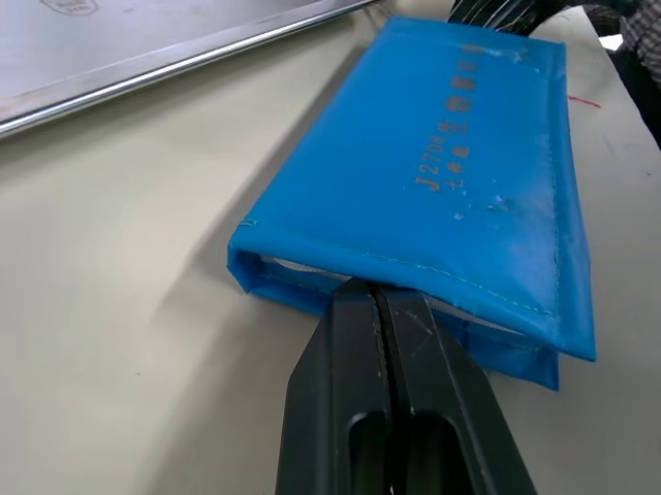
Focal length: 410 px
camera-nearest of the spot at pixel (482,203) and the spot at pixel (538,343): the spot at pixel (538,343)
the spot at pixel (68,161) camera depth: 13 centimetres
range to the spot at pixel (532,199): 11 centimetres
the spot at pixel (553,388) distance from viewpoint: 10 centimetres
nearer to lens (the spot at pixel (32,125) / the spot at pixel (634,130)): the spot at pixel (32,125)
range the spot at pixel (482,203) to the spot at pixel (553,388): 5 centimetres
